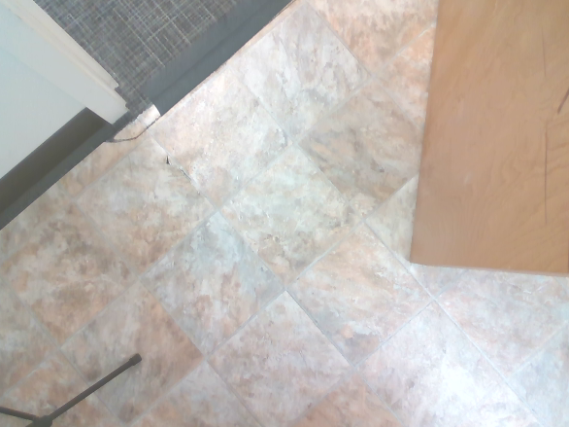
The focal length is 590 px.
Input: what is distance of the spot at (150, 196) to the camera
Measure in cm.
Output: I'd say 108.3 cm.
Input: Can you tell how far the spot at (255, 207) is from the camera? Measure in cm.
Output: Its depth is about 107.7 cm.
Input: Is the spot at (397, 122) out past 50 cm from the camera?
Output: yes
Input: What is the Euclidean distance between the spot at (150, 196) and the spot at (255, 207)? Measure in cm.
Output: Best guess: 19.5 cm.
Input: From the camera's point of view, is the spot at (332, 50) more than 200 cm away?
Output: no
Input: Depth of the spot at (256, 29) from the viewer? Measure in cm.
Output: It's 108.1 cm away.
